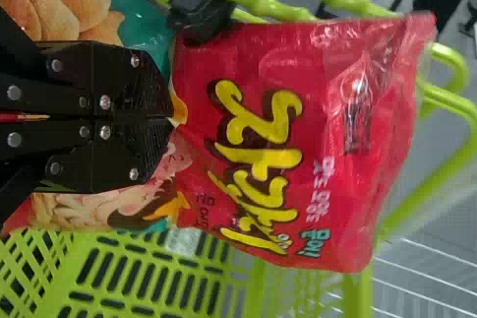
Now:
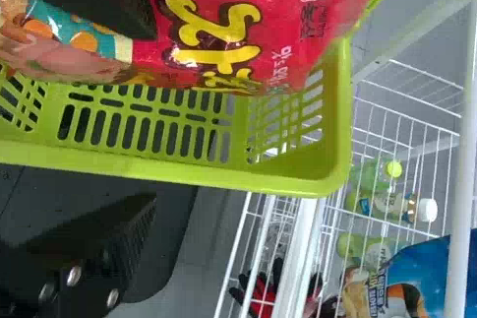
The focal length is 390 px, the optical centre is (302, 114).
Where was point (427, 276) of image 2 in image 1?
out of view
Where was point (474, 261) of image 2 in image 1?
out of view
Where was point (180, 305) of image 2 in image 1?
out of view
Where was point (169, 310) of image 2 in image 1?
out of view
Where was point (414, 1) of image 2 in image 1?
[416, 161]
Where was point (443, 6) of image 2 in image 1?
[451, 191]
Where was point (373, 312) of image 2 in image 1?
out of view
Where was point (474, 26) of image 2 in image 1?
out of view
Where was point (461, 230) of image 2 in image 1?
out of view
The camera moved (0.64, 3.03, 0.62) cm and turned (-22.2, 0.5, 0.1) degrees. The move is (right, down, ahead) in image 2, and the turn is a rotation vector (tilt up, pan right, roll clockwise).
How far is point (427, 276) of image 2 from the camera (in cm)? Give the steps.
Match in image 1: out of view, so can't triangulate
Depth ≈ 40.5 cm
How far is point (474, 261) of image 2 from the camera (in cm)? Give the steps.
Match in image 1: out of view, so can't triangulate
Depth ≈ 33.7 cm
